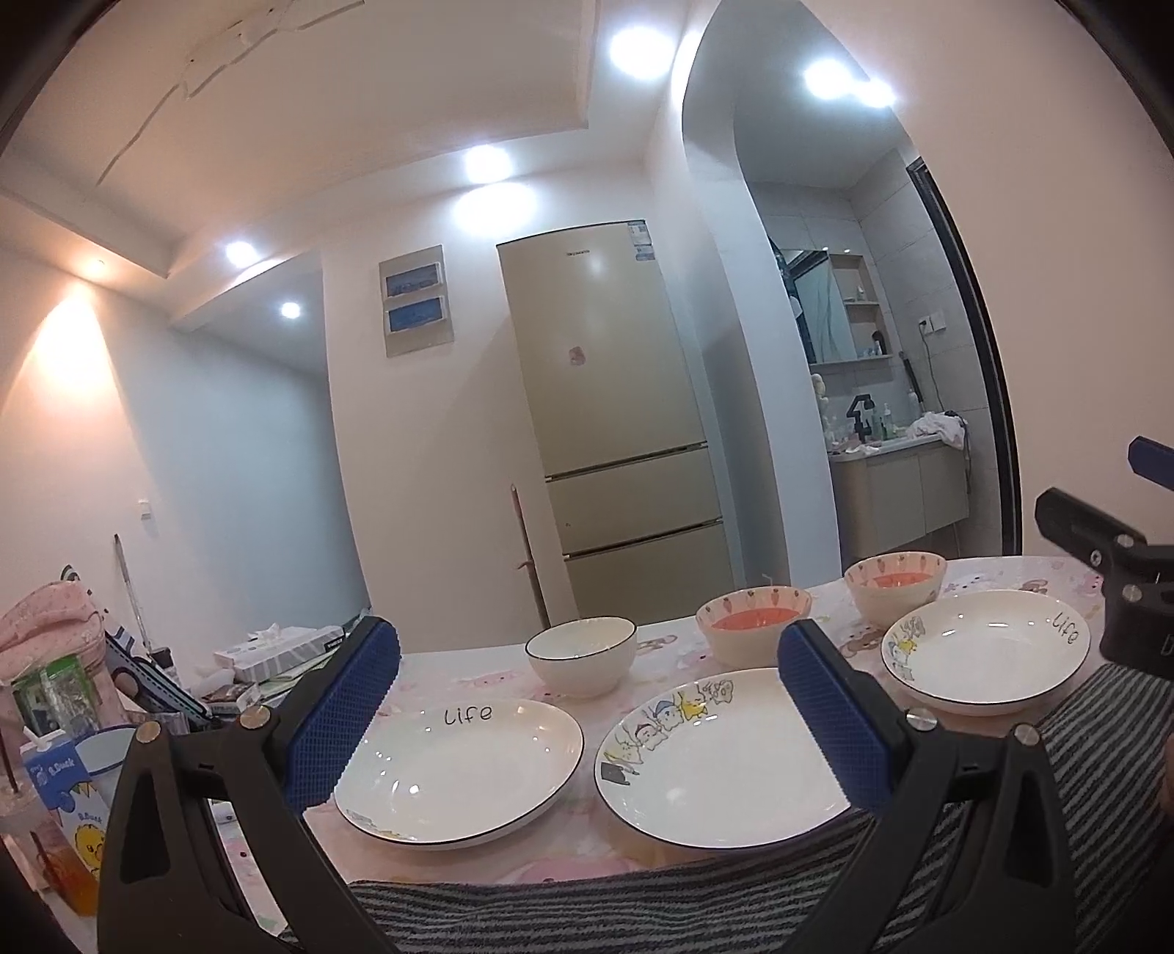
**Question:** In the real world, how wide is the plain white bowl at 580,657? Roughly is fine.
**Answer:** About 10 cm.

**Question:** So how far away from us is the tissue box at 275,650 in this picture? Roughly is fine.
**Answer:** About 49 cm.

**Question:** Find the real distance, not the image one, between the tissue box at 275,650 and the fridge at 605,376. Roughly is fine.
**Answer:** About 116 cm.

